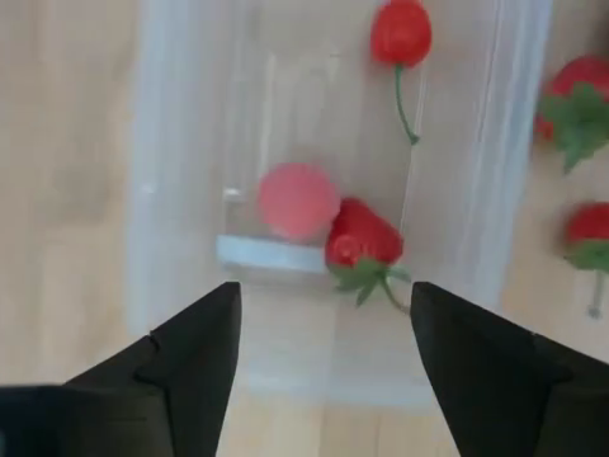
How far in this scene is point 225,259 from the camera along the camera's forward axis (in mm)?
186

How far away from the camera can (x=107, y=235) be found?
0.605 ft

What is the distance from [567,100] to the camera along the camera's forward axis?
0.153m

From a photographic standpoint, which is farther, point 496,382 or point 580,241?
point 580,241

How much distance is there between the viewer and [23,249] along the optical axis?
0.606 feet

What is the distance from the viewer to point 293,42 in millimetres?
174

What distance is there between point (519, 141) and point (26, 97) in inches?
8.54

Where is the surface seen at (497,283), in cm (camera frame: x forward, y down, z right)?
(18.8, 2.5, 8.8)

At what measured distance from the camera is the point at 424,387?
0.194 m

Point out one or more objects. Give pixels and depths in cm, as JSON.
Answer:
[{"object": "strawberry", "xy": [363, 238], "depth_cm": 15.7}]

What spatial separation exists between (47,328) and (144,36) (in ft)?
0.463

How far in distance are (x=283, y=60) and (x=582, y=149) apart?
0.410ft

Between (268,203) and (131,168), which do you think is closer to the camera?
(268,203)

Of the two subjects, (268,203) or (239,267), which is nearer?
(268,203)

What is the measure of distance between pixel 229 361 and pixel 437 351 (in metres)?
0.046

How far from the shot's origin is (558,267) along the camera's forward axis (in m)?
0.187

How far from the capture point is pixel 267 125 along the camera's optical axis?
7.03 inches

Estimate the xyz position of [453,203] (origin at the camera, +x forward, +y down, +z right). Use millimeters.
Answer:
(183, -11, 66)
